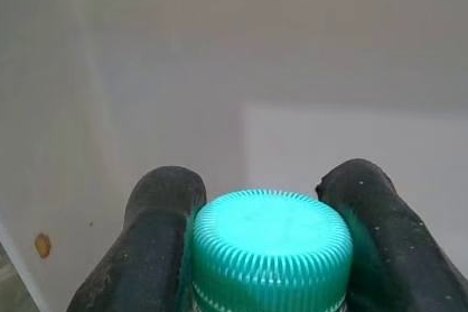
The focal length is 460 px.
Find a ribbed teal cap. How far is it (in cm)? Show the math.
Position in the image: (271, 249)
Edges: (194, 256), (347, 275)
Size in pixels = sqrt((347 - 194)^2 + (275 - 256)^2) = 154 px
Physical size ≈ 2.6 cm
Distance = focal length * physical size / size in pixels = 460 * 2.6 / 154 = 7.8 cm
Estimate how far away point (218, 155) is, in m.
0.23
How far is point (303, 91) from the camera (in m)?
0.20
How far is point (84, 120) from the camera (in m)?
0.23
